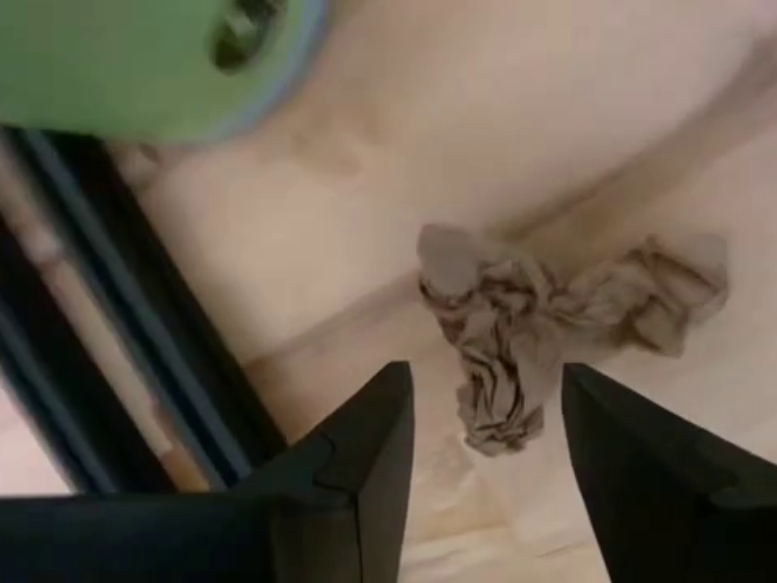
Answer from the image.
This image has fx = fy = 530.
Aligning the claw with the crumpled brown paper wad near <547, 326> in the gripper's frame takes 0.7 inches right and 0.0 inches up.
In the gripper's forward direction, the gap from the tips to the crumpled brown paper wad near <547, 326> measures 1.3 inches.
